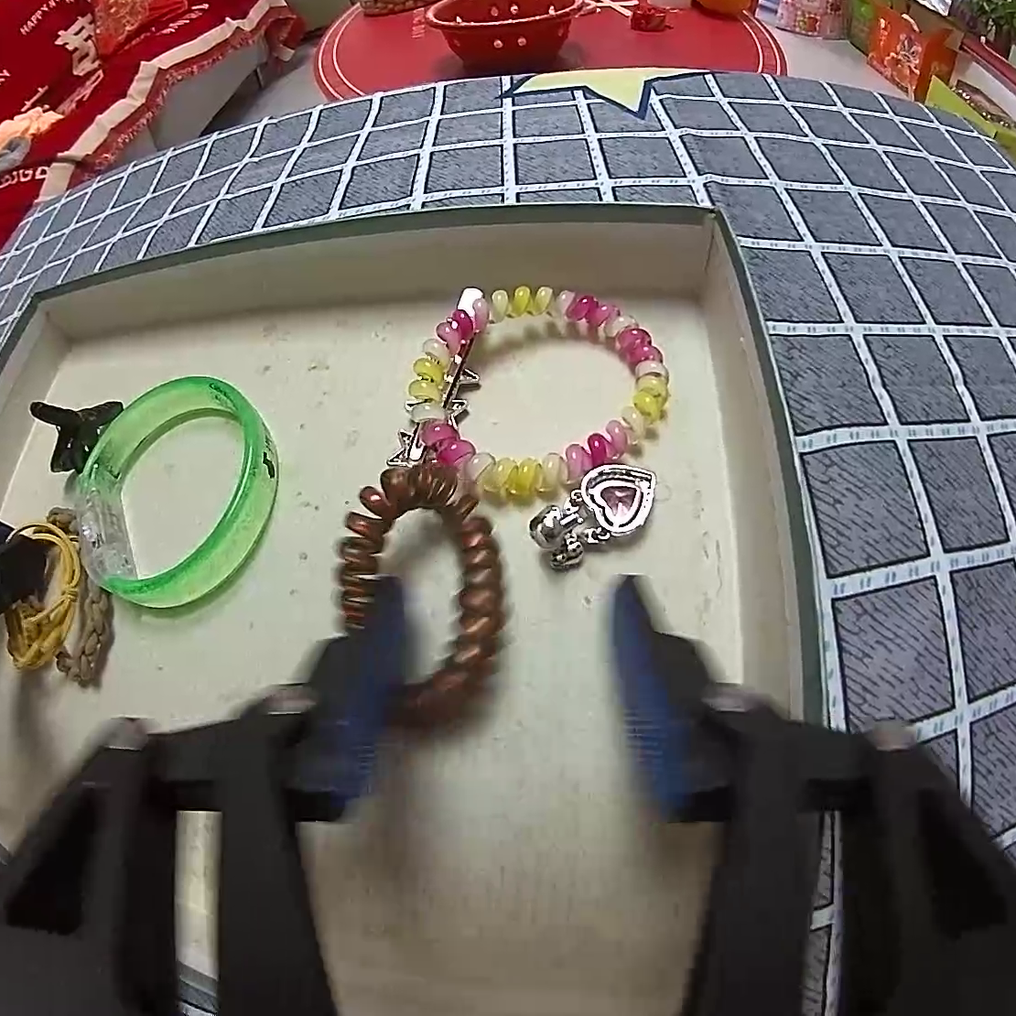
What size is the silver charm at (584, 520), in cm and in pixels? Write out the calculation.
Actual span ≈ 3.4 cm
Edge pixels: (543, 549), (654, 474)
Span in the image = √((654 - 543)² + (549 - 474)²) = 134 px
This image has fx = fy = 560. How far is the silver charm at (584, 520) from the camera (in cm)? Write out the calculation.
Distance = focal length × actual span / span in the image = 560 × 3.4 / 134 = 14.2 cm
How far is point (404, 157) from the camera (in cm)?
24.4
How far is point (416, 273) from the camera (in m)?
0.176
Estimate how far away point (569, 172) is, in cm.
22.1
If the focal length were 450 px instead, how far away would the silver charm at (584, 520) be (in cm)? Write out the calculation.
Distance = focal length × actual span / span in the image = 450 × 3.4 / 134 = 11.4 cm
